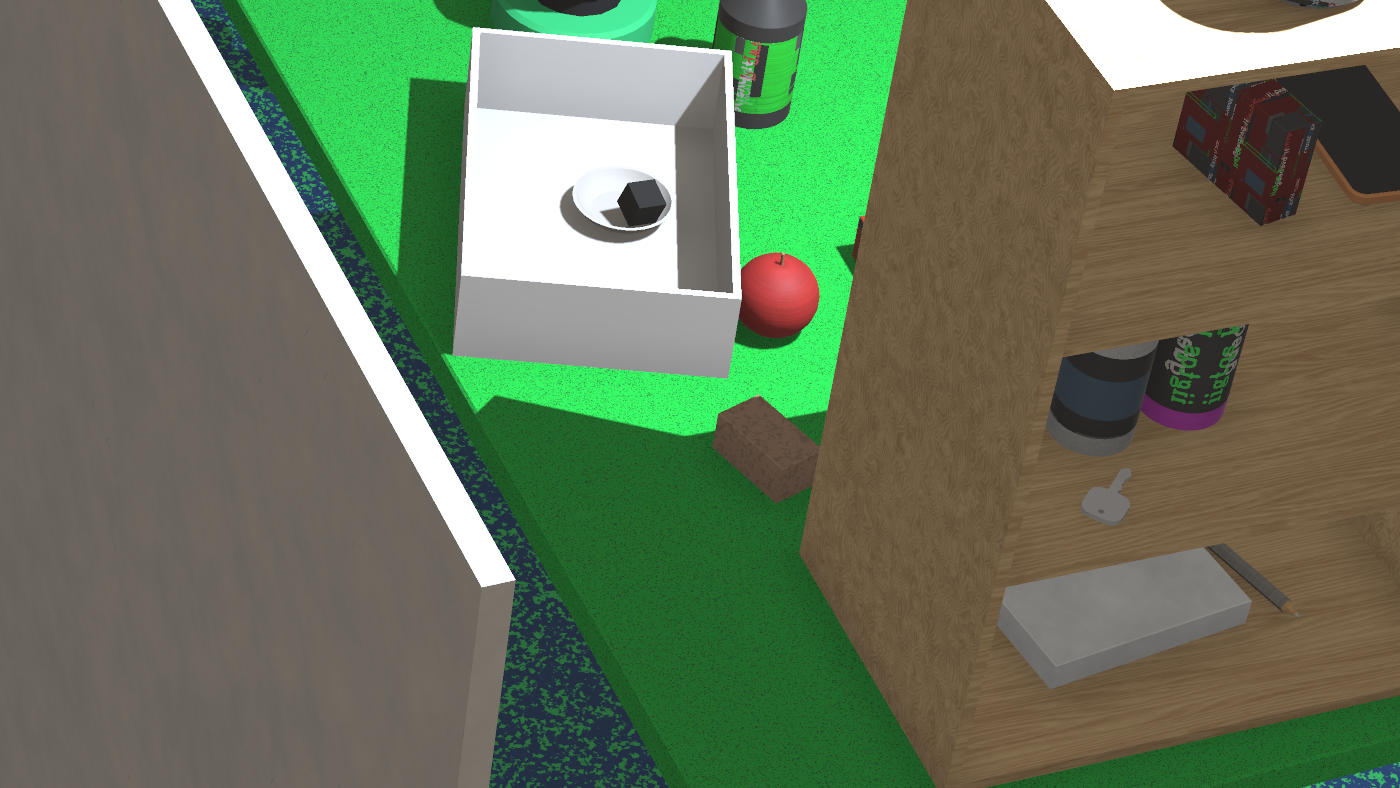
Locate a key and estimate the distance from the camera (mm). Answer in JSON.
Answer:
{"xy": [1108, 501], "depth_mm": 2439}

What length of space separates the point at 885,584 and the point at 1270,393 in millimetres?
284

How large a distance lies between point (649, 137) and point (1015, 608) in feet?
1.90

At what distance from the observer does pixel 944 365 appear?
2394 mm

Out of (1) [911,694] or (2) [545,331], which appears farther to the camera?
(2) [545,331]

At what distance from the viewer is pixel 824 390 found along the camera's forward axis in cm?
279.7

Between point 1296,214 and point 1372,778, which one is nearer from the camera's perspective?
point 1296,214

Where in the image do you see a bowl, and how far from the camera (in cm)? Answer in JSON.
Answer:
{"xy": [606, 192], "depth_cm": 292.9}

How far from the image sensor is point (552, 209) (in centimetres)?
291.2

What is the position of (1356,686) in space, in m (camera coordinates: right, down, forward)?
(0.446, 0.199, 2.619)

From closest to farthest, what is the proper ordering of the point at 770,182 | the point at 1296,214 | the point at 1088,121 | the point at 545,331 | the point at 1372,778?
1. the point at 1088,121
2. the point at 1296,214
3. the point at 545,331
4. the point at 770,182
5. the point at 1372,778

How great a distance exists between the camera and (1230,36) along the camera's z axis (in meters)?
2.19

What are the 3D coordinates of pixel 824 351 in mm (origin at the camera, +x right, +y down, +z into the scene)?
(91, -31, 2830)

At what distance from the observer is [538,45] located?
295.7cm

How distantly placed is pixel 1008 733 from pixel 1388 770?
1475 millimetres

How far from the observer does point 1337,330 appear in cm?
260.6

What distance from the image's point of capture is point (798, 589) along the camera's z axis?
8.648ft

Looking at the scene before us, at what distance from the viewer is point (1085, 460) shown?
2.47 m

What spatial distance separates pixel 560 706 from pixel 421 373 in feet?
1.68
